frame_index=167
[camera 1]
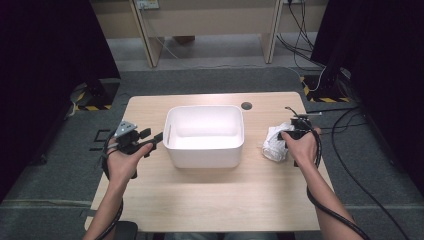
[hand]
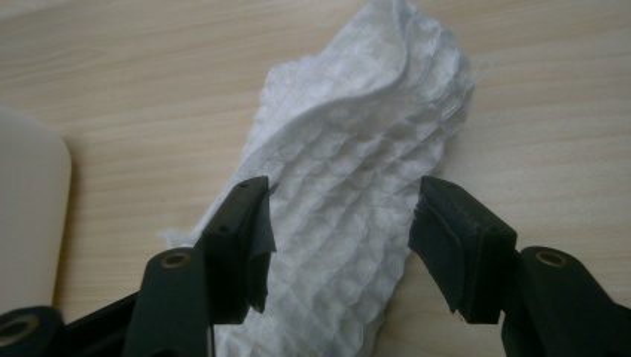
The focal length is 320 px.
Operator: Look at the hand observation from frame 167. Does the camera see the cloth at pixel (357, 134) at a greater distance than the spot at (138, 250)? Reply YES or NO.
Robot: NO
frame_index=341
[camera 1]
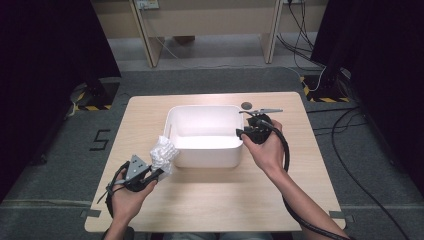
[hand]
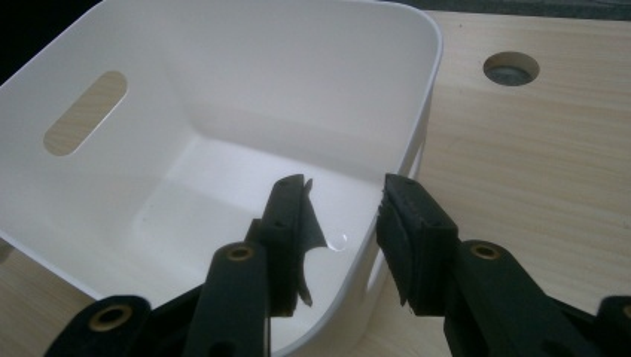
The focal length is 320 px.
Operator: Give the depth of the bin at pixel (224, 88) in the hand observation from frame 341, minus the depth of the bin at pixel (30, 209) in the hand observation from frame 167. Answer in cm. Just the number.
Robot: 12.3
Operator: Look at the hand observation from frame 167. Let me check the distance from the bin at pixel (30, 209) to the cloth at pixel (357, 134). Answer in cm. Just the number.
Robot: 18.1
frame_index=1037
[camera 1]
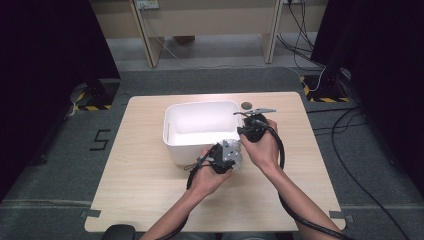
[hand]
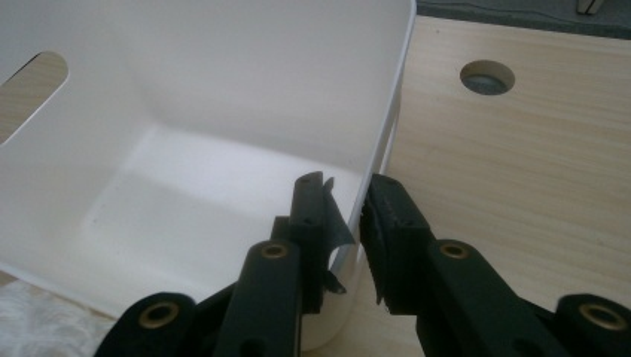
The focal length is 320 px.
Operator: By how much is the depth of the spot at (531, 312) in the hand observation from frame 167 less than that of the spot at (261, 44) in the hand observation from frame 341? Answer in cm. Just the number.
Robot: 19.0
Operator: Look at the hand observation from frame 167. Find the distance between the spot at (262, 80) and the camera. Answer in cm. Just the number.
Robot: 18.5
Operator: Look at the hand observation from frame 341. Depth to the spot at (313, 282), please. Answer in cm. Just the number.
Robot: 24.8
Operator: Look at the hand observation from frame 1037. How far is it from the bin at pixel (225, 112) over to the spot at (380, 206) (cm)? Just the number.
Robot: 23.0
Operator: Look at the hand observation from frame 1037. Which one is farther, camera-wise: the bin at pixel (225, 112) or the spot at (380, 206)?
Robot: bin at pixel (225, 112)
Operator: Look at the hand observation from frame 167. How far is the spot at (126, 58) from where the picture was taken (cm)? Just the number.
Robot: 21.6
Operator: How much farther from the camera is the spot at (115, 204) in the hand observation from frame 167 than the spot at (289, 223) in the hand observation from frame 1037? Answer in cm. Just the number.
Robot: 11.2
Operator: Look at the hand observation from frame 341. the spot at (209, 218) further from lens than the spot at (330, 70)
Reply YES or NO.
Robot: YES
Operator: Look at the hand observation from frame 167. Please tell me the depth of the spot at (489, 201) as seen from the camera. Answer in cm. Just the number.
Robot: 14.2
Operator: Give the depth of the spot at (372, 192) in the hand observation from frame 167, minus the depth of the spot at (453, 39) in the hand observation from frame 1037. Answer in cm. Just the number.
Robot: -23.2
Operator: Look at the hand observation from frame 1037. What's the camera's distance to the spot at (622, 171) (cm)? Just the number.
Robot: 24.6
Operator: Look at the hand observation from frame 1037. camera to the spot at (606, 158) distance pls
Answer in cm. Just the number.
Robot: 25.3
